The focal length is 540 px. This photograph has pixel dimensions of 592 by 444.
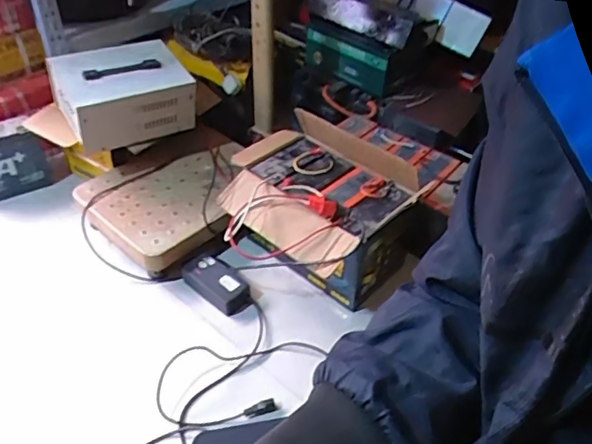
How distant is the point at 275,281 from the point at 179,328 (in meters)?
0.214

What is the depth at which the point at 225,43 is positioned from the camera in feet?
4.063

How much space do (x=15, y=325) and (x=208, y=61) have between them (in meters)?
0.761

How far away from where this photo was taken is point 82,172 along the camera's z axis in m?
1.364

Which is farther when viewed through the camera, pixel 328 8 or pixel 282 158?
pixel 328 8

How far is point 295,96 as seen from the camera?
1.517 m

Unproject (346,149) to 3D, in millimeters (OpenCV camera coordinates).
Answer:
(112, -160, 1184)

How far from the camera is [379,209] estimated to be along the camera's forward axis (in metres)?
1.036

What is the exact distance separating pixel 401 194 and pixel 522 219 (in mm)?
774

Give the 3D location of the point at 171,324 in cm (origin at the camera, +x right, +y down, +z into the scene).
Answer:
(-25.3, 20.9, 108.8)

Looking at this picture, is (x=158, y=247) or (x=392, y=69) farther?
(x=392, y=69)

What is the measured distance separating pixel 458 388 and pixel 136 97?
927 mm

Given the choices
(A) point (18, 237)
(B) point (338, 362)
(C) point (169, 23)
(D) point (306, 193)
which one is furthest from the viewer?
(C) point (169, 23)

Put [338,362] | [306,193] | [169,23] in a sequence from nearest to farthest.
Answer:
[338,362] < [306,193] < [169,23]

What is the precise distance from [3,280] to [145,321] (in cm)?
35.0

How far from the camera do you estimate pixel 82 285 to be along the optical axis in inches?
46.10

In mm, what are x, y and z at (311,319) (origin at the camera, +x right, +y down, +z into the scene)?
(31, 199, 1095)

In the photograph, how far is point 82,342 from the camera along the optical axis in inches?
47.40

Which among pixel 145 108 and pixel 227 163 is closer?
pixel 145 108

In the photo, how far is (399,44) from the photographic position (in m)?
1.229

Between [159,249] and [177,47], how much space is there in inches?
19.52

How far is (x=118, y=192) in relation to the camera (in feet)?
3.908

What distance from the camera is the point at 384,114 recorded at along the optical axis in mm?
1300
